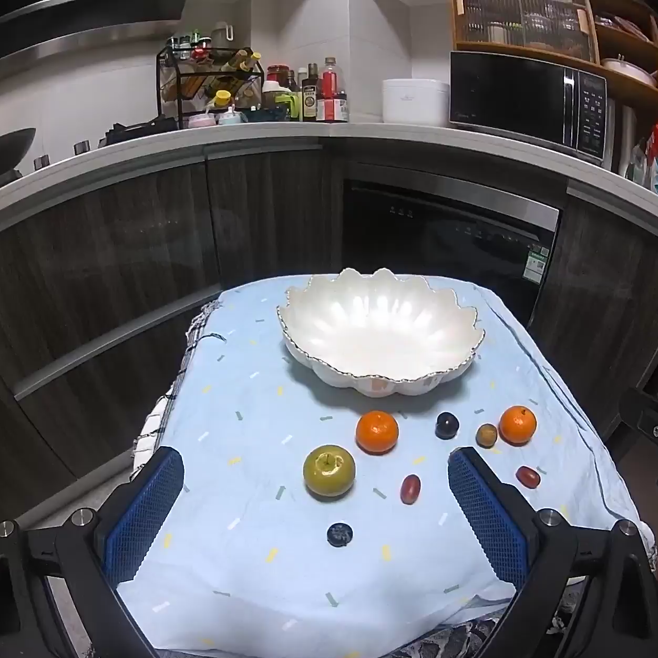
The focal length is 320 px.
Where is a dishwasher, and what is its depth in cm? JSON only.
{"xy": [446, 237], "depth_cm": 67.6}
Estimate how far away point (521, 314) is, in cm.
61.5
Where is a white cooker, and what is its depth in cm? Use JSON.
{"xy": [414, 100], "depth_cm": 70.2}
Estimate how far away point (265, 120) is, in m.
0.693
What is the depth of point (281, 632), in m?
0.182
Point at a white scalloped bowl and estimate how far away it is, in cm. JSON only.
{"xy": [380, 331], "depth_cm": 49.5}
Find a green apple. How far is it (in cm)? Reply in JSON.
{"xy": [329, 471], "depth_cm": 26.8}
